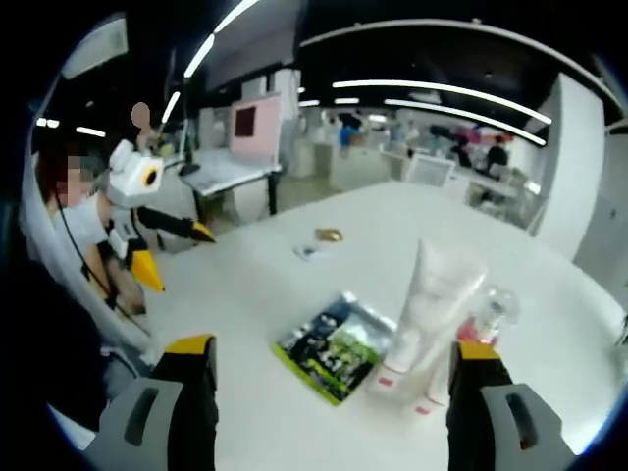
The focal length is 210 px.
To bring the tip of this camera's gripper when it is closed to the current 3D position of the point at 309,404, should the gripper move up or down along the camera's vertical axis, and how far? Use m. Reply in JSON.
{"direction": "down", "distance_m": 0.129}

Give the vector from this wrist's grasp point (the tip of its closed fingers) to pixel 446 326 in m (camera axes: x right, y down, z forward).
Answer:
(0.095, 0.017, 0.026)

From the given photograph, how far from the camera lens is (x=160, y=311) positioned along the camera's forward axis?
270mm

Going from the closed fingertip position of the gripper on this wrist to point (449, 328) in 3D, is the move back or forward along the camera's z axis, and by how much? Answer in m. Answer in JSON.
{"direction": "forward", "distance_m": 0.026}

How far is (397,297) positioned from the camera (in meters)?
0.347

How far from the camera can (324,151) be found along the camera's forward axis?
322.6cm

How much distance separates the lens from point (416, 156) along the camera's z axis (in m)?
1.445

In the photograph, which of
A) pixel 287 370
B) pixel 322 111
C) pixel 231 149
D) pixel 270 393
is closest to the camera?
pixel 270 393

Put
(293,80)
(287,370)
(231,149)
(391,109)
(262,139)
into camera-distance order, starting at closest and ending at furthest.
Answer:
1. (287,370)
2. (262,139)
3. (231,149)
4. (293,80)
5. (391,109)

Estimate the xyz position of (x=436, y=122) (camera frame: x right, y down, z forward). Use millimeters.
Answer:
(2219, -2512, 3278)

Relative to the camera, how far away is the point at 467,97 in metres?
2.740

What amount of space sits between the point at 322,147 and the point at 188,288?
132.10 inches

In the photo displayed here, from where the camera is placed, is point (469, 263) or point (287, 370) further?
point (287, 370)

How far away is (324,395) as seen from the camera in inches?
7.82

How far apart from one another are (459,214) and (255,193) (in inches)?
68.67

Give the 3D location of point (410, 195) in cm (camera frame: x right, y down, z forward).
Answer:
(37.7, -22.5, 87.2)

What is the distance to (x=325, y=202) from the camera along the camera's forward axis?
28.29 inches

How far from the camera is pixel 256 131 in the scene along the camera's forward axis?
0.593 m

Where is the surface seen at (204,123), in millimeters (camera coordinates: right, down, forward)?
(-2287, -2287, 2901)

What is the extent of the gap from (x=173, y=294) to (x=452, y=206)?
103.8cm

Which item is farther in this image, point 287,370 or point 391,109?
point 391,109

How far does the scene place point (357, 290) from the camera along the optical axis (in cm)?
36.0

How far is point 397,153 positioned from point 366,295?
2511mm

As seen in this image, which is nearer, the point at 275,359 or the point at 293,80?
the point at 275,359

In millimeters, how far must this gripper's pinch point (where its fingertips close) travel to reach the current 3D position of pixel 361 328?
179

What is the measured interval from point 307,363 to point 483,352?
218mm

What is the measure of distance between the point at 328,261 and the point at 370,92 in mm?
4474
